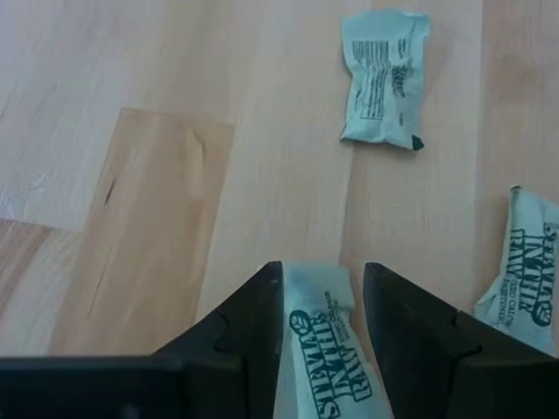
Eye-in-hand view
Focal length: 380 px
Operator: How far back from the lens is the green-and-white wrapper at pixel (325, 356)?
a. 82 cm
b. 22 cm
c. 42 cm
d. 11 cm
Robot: d
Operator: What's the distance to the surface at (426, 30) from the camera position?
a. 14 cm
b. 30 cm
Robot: a
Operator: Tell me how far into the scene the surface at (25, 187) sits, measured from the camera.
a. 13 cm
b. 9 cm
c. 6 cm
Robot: a
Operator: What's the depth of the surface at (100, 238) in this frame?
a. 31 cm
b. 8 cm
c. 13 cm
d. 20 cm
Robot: c
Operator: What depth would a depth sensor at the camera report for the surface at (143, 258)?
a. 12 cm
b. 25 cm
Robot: a
